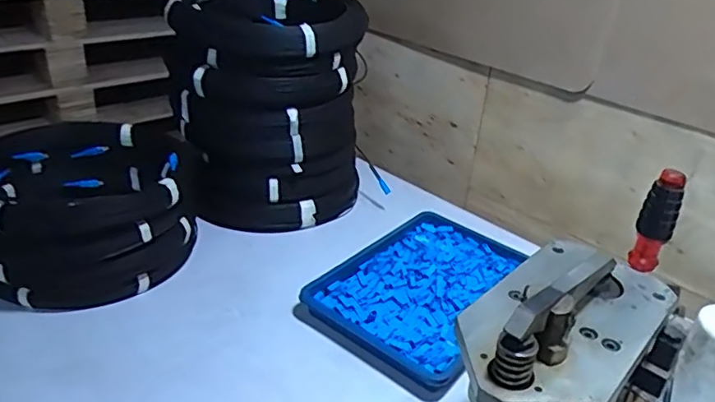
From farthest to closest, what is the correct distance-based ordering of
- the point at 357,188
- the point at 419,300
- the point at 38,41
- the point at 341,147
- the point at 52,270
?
the point at 38,41 → the point at 357,188 → the point at 341,147 → the point at 419,300 → the point at 52,270

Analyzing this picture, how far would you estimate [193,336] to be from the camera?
2.444 feet

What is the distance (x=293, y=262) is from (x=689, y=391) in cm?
56.2

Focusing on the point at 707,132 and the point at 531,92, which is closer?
the point at 707,132

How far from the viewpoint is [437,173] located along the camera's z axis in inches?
49.70

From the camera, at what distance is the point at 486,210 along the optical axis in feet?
3.878

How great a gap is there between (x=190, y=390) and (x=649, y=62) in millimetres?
778

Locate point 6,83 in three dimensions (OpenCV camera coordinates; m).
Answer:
(-0.775, -0.262, 1.356)

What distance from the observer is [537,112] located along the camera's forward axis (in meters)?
1.014

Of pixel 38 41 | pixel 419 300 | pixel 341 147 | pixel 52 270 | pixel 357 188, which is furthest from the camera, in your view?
pixel 38 41

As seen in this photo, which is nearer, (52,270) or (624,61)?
(52,270)

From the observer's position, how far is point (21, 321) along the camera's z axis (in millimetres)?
735

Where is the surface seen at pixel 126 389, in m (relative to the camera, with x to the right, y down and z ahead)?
(-0.251, 0.206, 0.659)

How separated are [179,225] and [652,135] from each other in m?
0.733

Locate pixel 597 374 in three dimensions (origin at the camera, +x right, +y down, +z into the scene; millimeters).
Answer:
(186, 135, 435)

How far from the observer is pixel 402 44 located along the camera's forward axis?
3.872ft

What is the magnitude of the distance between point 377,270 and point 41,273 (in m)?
0.426

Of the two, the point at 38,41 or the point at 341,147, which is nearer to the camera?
the point at 341,147

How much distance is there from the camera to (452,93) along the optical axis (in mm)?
1136

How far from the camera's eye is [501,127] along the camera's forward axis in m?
1.079

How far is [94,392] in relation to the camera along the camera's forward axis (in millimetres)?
650

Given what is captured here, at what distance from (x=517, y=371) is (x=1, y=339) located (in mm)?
592

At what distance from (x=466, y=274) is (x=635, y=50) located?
0.428m
